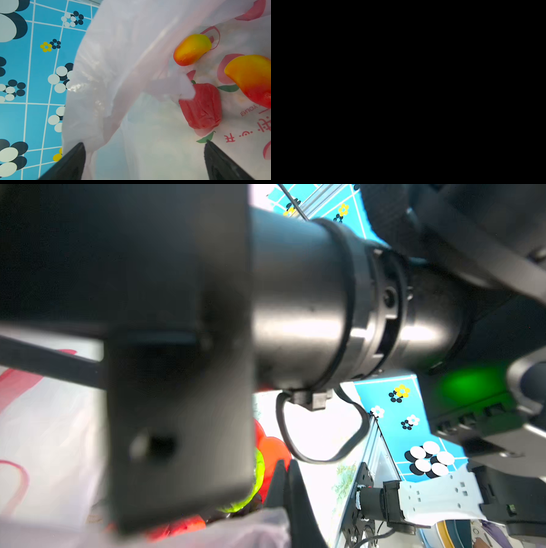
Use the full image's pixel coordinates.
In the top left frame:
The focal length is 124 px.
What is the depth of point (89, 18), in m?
0.483
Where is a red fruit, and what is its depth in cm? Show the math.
Pixel: (201, 104)
Edges: (184, 116), (220, 99)
Size in the image = √((220 - 184)² + (116 - 99)²) = 40 px
True size ≈ 6.9 cm
Depth = focal length × true size / size in the image = 124 × 6.9 / 40 = 21.4 cm
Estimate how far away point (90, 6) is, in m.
0.480
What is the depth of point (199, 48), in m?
0.241
